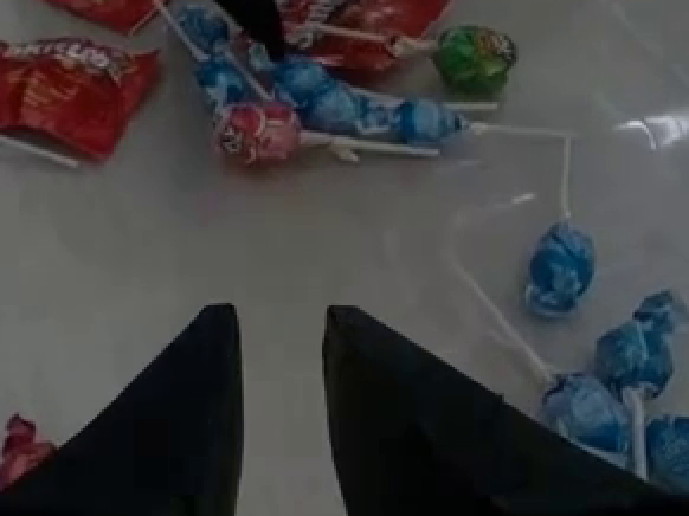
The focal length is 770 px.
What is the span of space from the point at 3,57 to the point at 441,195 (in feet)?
0.637

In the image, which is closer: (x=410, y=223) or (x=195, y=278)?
(x=195, y=278)

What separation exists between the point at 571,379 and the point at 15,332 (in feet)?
0.580

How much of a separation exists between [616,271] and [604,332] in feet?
0.090

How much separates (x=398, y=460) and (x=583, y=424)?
161 mm

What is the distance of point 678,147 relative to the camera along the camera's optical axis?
0.332 m

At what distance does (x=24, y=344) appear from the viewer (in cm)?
24.6

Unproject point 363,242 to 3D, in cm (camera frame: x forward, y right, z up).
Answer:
(28.7, 0.6, 0.6)

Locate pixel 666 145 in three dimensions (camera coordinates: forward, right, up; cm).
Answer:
(33.3, 12.8, 4.6)

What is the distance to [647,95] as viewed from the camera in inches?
13.84

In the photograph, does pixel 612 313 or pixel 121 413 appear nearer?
pixel 121 413

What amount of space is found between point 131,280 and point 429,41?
18.4 centimetres

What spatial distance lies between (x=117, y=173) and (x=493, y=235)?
0.479 feet

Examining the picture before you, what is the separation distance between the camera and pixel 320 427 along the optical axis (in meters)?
0.240

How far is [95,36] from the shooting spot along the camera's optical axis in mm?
350

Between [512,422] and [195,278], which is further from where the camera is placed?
[195,278]

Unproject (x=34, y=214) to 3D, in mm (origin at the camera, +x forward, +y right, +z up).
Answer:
(280, -119, 16)

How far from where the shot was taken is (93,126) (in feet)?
0.991

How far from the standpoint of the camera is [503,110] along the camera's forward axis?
338 millimetres

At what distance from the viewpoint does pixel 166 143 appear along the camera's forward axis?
0.310m

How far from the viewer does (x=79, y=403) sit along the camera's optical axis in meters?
0.236

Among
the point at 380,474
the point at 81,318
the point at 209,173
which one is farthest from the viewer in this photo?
the point at 209,173

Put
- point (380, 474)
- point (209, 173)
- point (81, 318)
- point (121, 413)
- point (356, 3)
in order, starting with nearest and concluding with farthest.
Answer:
1. point (121, 413)
2. point (380, 474)
3. point (81, 318)
4. point (209, 173)
5. point (356, 3)
